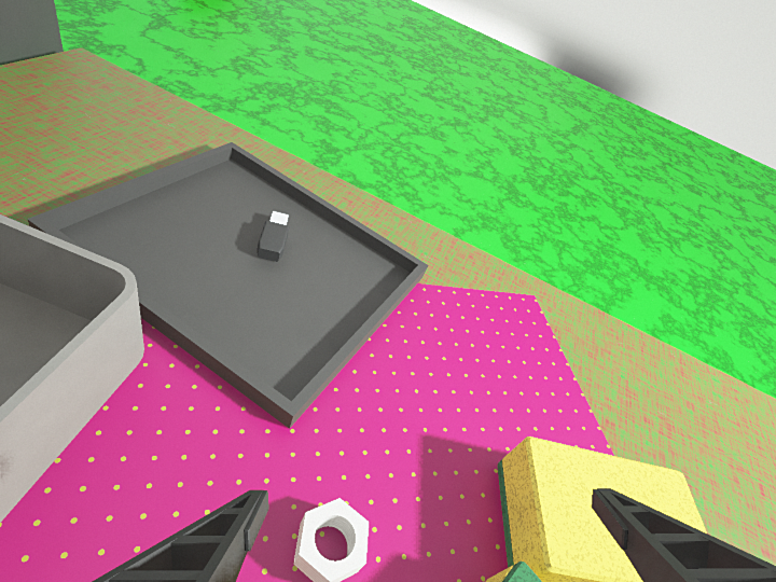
Input: side-to-side offset of the nut from fingertips
Use cm.
Output: 3.0 centimetres left
Input: side-to-side offset of the plug from fingertips
Use cm.
Output: 10.2 centimetres left
Input: side-to-side offset of the sponge at pixel (565, 515) from fingertips
Use cm.
Output: 8.1 centimetres right
Input: side-to-side offset of the tray at pixel (235, 290) from fingertips
Use cm.
Output: 12.1 centimetres left
Input: side-to-side offset of point (364, 513) from fingertips
Use cm.
Output: 2.5 centimetres left
Input: side-to-side offset of point (263, 363) from fingertips
Use cm.
Output: 9.2 centimetres left
Input: Tell the distance of the fingers tips to point (426, 568). Use cm.
Output: 14.2 centimetres
